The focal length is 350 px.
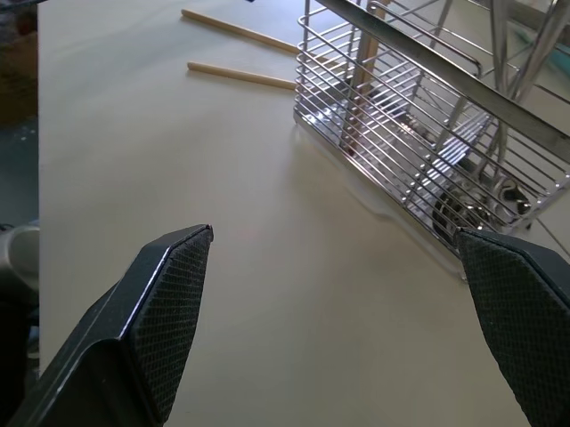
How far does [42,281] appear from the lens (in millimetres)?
254

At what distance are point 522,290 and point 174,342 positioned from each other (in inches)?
2.86

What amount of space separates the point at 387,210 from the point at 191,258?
23.4 cm

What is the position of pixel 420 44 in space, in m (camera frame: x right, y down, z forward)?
(0.063, -0.076, 0.157)

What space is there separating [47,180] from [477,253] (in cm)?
33.7

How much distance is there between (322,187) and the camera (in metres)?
0.308

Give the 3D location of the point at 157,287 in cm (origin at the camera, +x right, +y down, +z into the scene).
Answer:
(-2.3, 1.4, 6.6)

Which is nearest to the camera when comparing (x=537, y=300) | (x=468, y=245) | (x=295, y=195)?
(x=537, y=300)

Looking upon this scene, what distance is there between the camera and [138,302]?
0.202ft

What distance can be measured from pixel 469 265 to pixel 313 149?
249 mm

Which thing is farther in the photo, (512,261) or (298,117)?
(298,117)

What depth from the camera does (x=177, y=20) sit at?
1.514 ft

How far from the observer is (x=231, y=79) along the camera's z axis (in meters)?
0.393

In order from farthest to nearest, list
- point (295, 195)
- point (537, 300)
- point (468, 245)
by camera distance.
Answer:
point (295, 195) > point (468, 245) > point (537, 300)

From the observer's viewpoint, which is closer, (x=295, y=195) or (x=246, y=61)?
(x=295, y=195)

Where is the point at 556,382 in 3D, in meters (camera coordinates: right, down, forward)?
(0.050, 0.030, 0.063)

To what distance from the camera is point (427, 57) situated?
15.7 cm

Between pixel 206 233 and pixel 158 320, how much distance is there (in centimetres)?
3.8

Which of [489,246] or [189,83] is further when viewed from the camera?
[189,83]

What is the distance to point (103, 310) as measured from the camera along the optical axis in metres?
0.061

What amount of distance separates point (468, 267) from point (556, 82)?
1.244 feet

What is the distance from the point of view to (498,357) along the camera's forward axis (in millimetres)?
80

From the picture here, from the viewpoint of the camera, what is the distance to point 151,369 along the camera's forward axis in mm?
63
